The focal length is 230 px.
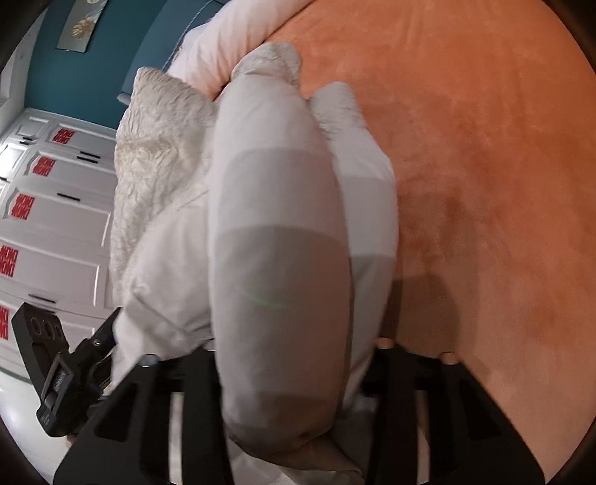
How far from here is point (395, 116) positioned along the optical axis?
0.426 ft

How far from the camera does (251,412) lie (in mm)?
50

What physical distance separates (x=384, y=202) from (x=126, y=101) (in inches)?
80.78

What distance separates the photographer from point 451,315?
88mm

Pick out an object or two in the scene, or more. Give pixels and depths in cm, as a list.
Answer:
- puffy sleeve (279, 243): 5.5 cm

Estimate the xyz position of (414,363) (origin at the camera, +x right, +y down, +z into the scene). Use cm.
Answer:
(4.1, 4.1, 6.4)

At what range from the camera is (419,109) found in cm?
11.6

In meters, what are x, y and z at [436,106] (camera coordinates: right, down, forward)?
(0.089, -0.088, 0.107)

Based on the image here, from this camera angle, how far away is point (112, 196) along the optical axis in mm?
1312

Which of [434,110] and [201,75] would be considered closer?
[434,110]

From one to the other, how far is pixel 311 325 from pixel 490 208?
0.10 meters

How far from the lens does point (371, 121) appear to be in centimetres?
14.5

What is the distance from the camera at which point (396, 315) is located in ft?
0.36

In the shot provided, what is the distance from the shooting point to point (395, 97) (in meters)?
0.13

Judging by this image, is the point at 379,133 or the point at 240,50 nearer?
the point at 379,133

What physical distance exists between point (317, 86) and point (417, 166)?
15.8 centimetres

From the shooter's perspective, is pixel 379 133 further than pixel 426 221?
Yes

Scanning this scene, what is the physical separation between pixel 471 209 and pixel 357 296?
7.9 cm
